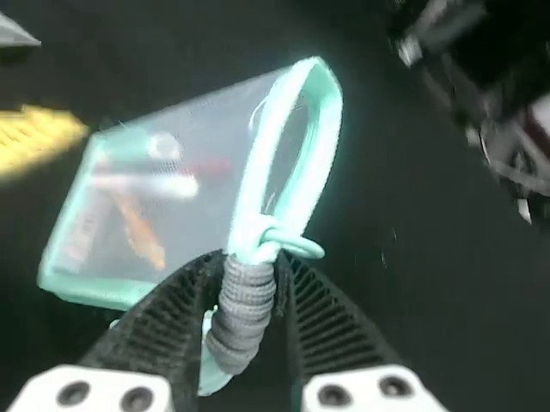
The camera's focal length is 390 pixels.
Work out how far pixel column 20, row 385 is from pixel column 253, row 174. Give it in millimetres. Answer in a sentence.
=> Going straight from pixel column 20, row 385 to pixel column 253, row 174 covers 245 mm.
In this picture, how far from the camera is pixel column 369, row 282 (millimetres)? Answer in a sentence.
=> Measured from the camera, pixel column 369, row 282 is 365 mm away.
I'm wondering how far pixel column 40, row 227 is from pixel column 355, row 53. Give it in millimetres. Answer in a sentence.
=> As the crow flies, pixel column 355, row 53 to pixel column 40, row 227 is 368 mm.
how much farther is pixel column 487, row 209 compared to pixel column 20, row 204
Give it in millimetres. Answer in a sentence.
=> The depth of pixel column 487, row 209 minus the depth of pixel column 20, row 204 comes out to 149 mm.
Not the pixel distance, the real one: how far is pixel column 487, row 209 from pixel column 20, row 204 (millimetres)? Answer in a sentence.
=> Taking depth into account, pixel column 487, row 209 and pixel column 20, row 204 are 455 mm apart.
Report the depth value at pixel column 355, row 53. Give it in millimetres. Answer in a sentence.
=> In camera coordinates, pixel column 355, row 53 has a depth of 454 mm.
